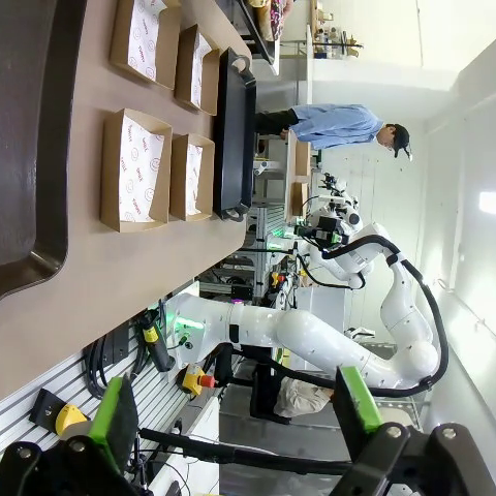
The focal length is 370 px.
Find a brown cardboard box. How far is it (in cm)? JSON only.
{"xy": [207, 209], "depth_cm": 74.2}
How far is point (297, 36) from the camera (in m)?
4.198
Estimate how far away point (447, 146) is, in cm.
425.9
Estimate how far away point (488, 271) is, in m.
3.030
